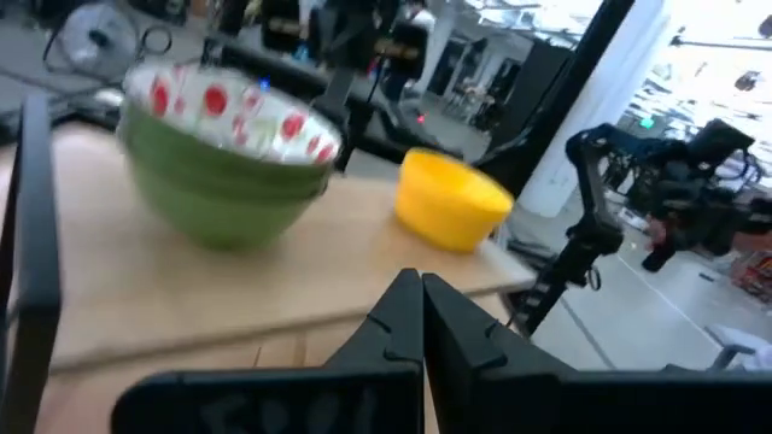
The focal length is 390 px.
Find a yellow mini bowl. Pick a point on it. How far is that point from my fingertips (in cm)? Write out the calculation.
Where the fingertips would meet: pixel (425, 289), depth ≈ 11.0 cm
Yellow mini bowl: pixel (454, 204), depth ≈ 35.8 cm
Ahead = object depth − fingertip depth = 35.8 − 11.0 = 24.8 cm
Right of the fingertips ≈ 4.9 cm
Down from the fingertips ≈ -3.4 cm
Total distance = √(ahead² + right² + down²) = √(24.8² + 4.9² + (-3.4)²) = 25.5 cm
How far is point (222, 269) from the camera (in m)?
0.235
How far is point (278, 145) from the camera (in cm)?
29.0
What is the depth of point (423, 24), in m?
0.422
